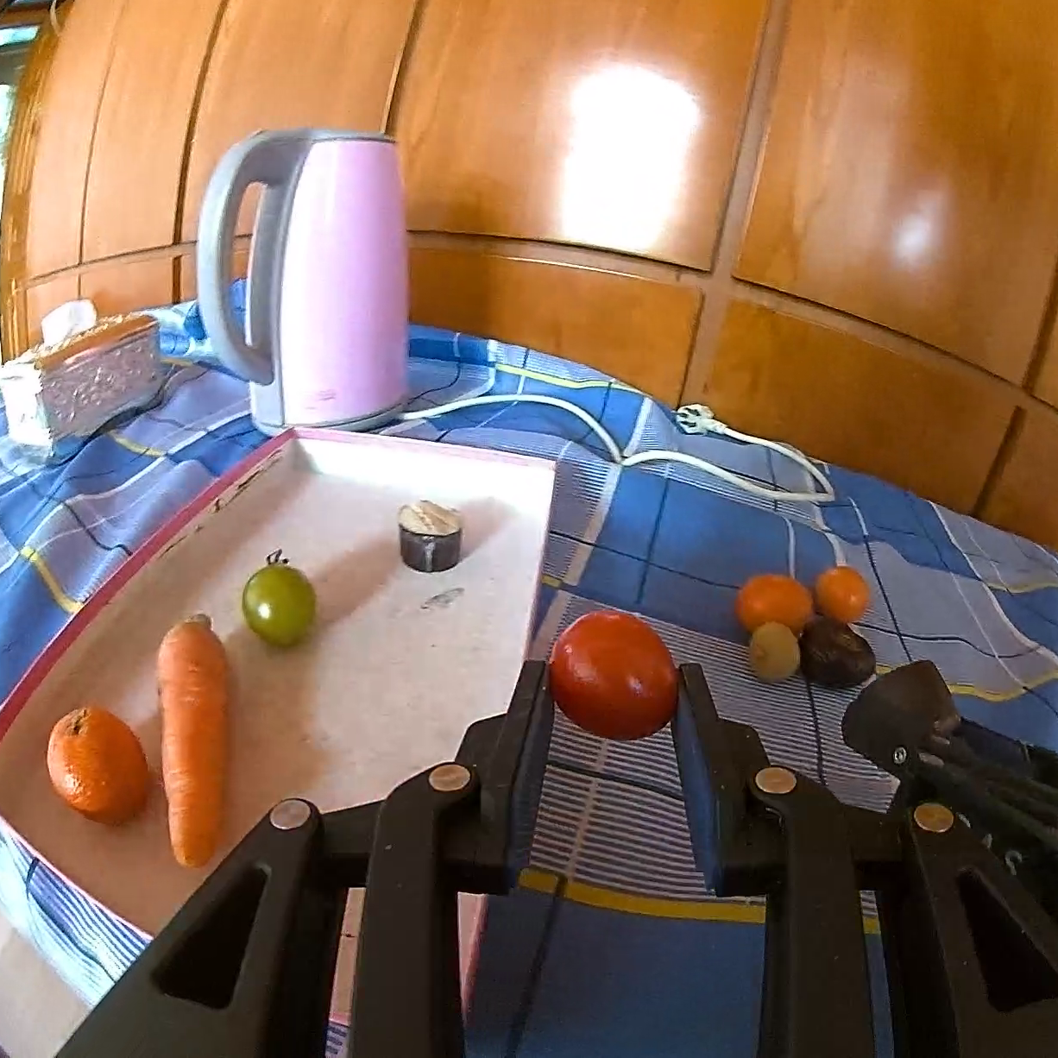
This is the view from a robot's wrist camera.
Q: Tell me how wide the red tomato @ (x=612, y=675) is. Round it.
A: 3 cm
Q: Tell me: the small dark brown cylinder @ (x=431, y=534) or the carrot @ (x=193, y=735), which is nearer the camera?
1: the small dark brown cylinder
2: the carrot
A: 2
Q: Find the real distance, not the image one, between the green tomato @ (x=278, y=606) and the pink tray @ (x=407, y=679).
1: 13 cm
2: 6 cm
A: 2
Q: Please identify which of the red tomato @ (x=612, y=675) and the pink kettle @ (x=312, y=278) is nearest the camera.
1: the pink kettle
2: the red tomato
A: 2
